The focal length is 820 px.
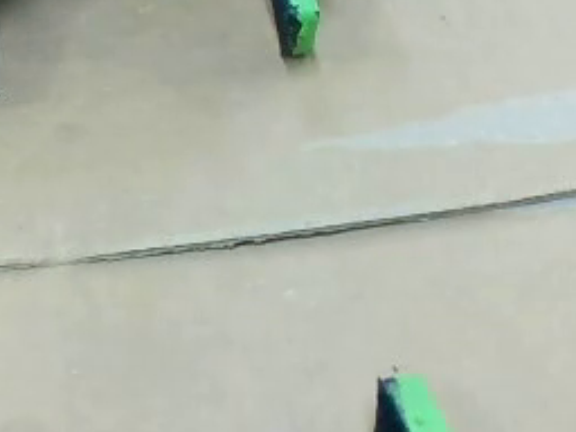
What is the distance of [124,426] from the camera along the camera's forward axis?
0.152 meters

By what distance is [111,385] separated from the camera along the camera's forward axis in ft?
0.517

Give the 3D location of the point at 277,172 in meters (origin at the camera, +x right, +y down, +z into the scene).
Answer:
(-0.002, -0.010, 0.193)

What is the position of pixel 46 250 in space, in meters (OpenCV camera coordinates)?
(-0.054, 0.008, 0.177)

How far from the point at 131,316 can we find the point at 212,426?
30 millimetres

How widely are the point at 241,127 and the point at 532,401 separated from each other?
0.314 feet

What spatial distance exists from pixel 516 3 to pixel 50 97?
0.145 m

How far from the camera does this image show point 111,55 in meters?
0.247

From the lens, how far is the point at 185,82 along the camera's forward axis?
23.1 centimetres

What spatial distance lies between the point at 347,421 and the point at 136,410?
41 mm

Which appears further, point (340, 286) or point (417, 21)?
point (417, 21)

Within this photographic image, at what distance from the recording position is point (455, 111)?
207mm

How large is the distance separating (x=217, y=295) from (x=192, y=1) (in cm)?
12.8

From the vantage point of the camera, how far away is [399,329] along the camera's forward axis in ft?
0.549

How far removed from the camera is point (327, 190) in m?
0.190

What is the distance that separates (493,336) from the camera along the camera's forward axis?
16.6 centimetres

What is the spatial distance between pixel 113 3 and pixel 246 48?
0.165 feet

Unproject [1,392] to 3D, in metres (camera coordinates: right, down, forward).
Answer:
(-0.056, 0.036, 0.155)

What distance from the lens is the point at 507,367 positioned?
16.2 centimetres
